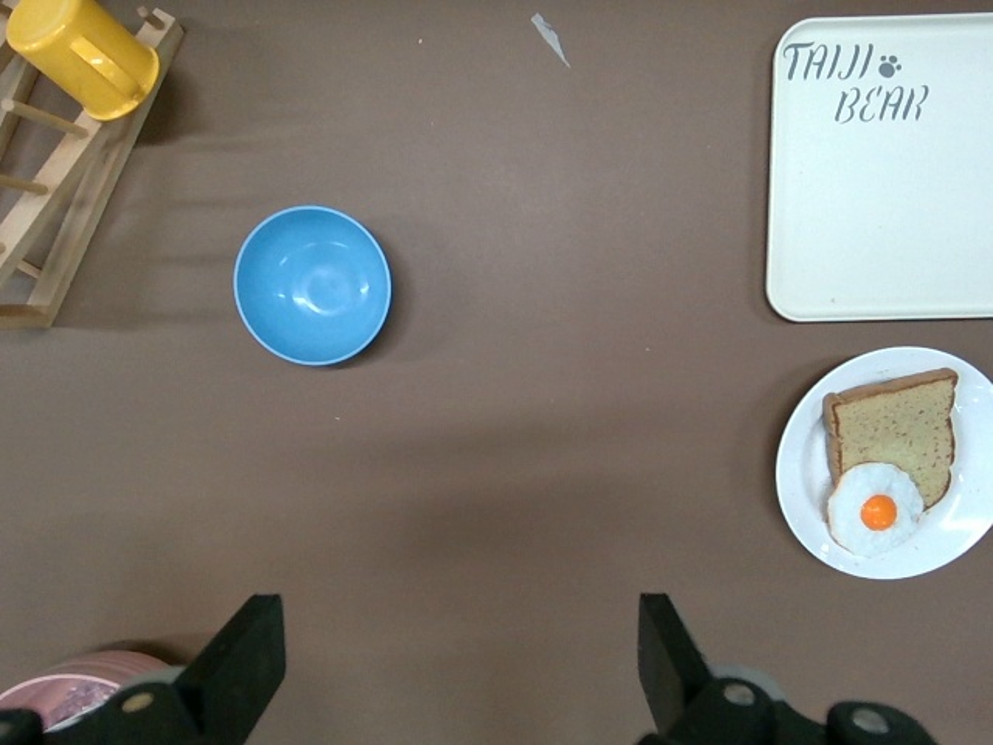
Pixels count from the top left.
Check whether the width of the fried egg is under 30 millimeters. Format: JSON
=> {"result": false}
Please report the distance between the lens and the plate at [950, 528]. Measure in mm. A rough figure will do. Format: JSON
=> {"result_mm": 564}
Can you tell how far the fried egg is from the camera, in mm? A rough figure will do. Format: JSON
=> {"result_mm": 549}
